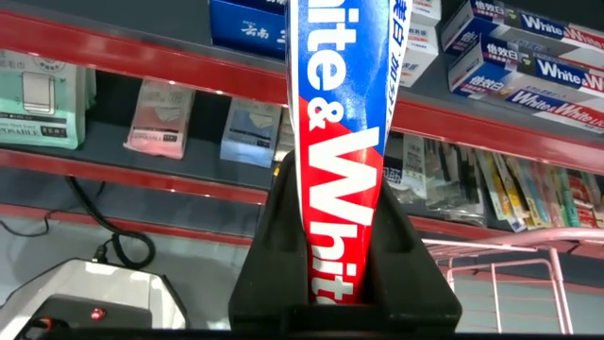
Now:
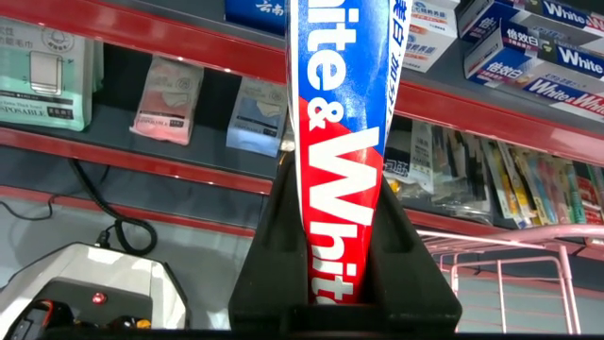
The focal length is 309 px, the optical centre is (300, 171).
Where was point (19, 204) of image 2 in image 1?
[15, 221]
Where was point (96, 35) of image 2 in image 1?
[88, 62]
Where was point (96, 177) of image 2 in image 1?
[92, 192]
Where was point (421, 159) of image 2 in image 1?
[413, 165]
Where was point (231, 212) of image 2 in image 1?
[229, 222]
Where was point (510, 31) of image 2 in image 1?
[489, 46]
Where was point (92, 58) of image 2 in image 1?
[85, 77]
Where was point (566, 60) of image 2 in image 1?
[545, 73]
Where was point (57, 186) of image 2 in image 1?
[53, 202]
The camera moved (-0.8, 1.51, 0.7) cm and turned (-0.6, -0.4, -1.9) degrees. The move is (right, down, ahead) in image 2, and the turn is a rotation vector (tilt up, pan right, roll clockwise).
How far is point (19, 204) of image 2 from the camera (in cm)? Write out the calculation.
Match in image 1: (15, 221)
Lens distortion: small
Corrected for the turn = (15, 221) rotated by (0.6, 0.4, 1.9) degrees = (18, 208)
Disparity in y = 208 - 204 = 4 px, too small to triangulate
Estimated depth ≈ 99.3 cm
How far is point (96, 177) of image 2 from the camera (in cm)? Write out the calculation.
Match in image 1: (92, 192)
Lens distortion: small
Corrected for the turn = (92, 192) rotated by (0.6, 0.4, 1.9) degrees = (95, 182)
Disparity in y = 182 - 177 = 5 px, too small to triangulate
Estimated depth ≈ 99.3 cm
